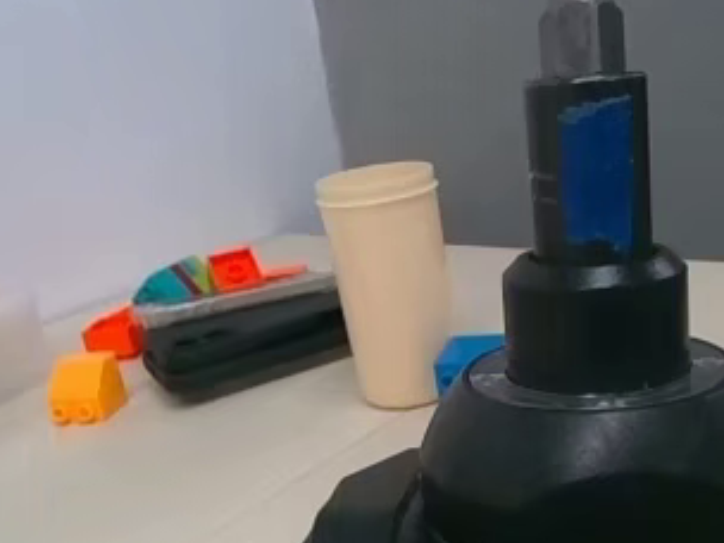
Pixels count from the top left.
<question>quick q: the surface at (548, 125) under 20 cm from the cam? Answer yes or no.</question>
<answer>yes</answer>
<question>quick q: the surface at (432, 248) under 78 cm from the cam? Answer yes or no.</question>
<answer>yes</answer>
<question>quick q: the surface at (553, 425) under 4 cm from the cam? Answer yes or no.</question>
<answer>no</answer>
